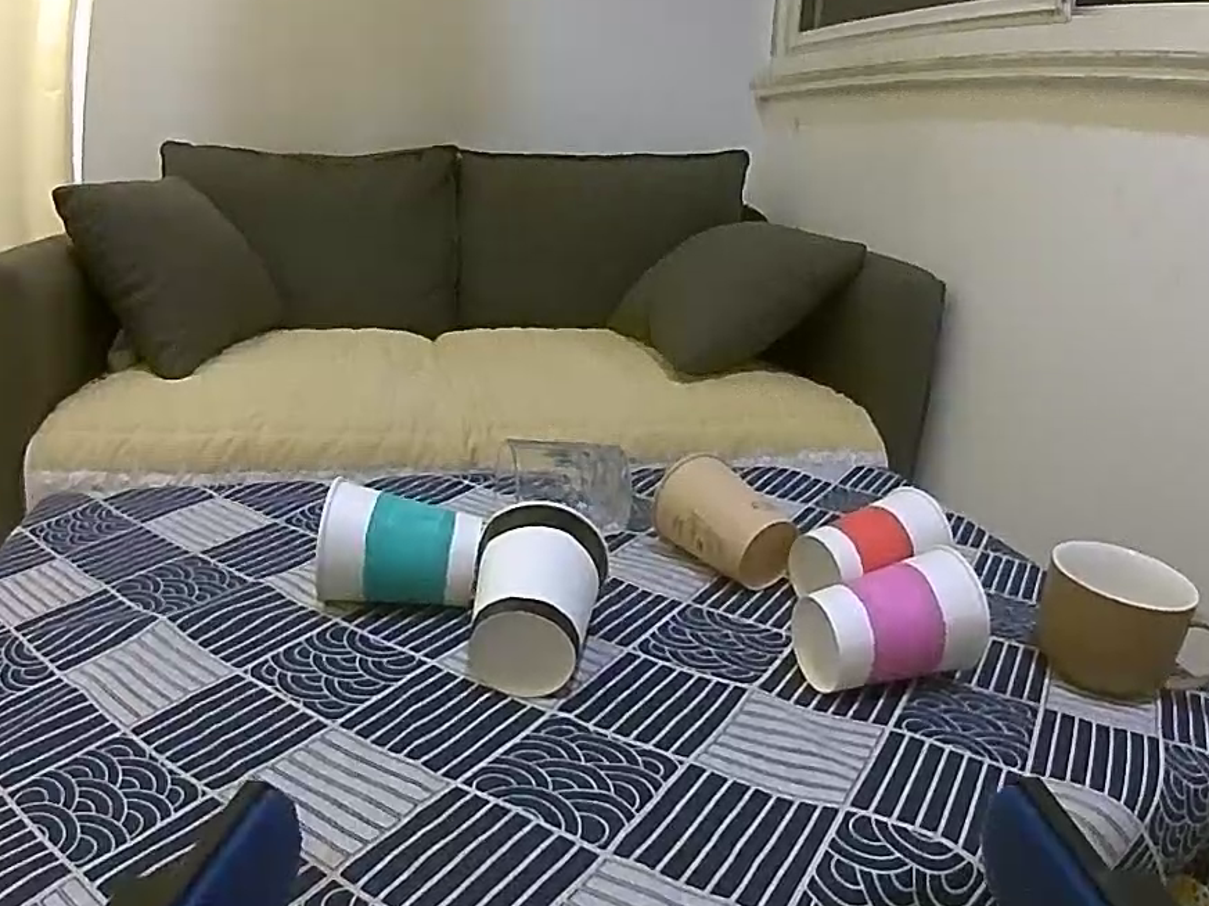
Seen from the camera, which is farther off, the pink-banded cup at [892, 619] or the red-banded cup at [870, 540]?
The red-banded cup.
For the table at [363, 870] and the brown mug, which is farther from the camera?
The brown mug.
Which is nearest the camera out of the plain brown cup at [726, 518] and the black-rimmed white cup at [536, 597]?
The black-rimmed white cup.
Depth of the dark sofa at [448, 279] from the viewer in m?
1.441 metres.
